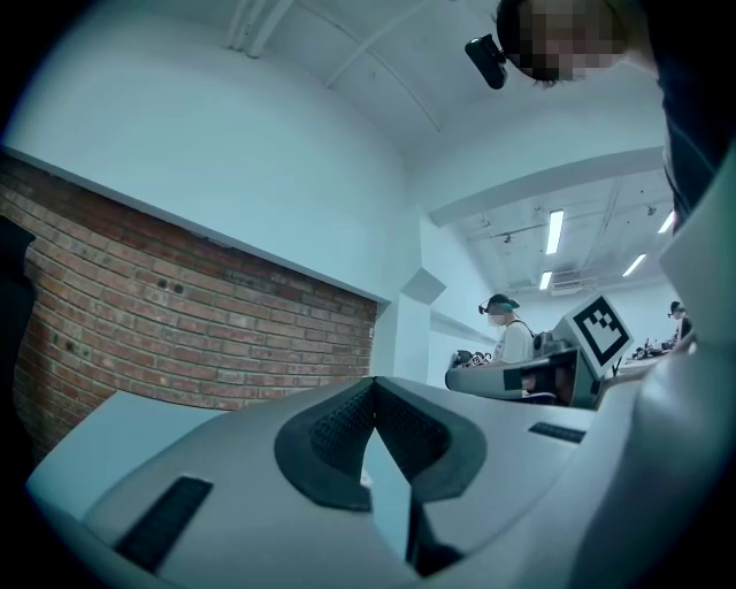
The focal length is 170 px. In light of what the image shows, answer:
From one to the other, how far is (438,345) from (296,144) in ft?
6.95

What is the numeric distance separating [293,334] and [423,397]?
0.81 meters

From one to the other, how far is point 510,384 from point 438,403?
4.24 inches

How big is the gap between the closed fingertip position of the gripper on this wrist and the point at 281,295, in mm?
775

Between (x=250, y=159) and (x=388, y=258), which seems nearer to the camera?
(x=250, y=159)

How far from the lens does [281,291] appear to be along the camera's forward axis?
75.9 centimetres

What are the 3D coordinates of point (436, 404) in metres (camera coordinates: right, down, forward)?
(0.030, 0.051, 0.069)

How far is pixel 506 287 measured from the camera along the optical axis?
14.413 feet

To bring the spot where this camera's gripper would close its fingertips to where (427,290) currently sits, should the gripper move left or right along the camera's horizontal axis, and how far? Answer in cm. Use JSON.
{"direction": "right", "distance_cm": 39.3}

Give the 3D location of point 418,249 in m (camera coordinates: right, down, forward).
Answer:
(0.303, -0.280, 1.067)

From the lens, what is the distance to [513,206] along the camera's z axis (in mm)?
1967

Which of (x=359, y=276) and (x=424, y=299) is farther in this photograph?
(x=424, y=299)

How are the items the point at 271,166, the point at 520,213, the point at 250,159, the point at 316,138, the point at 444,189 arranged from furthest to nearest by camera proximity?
the point at 520,213, the point at 444,189, the point at 316,138, the point at 271,166, the point at 250,159

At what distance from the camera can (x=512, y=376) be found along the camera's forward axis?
0.391 ft

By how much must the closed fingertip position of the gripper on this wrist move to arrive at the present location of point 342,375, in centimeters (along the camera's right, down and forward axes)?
(-16.9, 41.7, 81.5)

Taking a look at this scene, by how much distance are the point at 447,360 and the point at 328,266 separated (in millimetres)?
1870

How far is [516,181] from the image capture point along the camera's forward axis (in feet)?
2.63

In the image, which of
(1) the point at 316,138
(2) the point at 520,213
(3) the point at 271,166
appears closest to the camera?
(3) the point at 271,166

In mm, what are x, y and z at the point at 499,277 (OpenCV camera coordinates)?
(3433, -402, 3997)

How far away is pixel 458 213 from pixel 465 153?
0.56m

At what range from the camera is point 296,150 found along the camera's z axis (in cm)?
73.3

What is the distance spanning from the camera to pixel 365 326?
43.29 inches

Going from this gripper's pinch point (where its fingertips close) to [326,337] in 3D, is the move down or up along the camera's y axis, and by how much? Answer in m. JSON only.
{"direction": "down", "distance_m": 0.185}

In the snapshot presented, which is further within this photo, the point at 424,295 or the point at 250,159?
the point at 424,295

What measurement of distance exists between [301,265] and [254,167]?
501 mm

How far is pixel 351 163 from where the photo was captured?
40.07 inches

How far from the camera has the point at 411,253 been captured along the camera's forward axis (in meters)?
1.10
